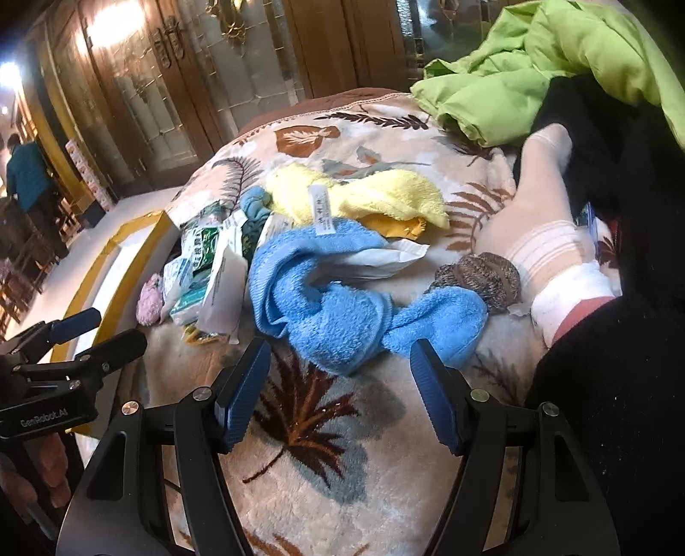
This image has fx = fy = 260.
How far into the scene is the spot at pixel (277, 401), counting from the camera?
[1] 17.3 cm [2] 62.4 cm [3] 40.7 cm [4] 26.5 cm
1
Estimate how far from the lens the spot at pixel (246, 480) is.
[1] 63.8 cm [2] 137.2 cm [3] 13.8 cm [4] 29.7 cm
3
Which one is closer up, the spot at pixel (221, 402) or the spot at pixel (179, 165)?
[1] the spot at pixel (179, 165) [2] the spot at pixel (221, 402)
2
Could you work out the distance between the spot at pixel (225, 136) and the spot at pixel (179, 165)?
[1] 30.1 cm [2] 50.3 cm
2
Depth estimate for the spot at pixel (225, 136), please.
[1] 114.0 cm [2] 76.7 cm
1
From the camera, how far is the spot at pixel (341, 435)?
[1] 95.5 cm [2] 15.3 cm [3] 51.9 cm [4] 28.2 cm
2
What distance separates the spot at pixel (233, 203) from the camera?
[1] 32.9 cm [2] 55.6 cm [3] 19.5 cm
1
